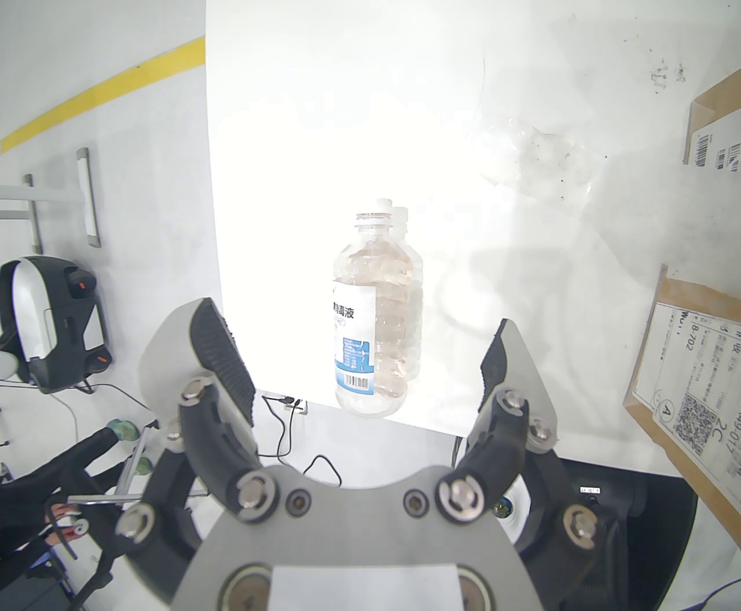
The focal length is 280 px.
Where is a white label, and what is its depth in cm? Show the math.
Location: (354, 304)
Edge pixels: (354, 286), (354, 392)
Span in the image = 392 - 286 = 106 px
True span ≈ 8.7 cm
Distance from the camera = focal length · true span / span in the image = 280 · 8.7 / 106 = 23.0 cm
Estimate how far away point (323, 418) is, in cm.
109.2
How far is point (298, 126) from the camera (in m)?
0.260
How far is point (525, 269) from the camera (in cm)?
22.2
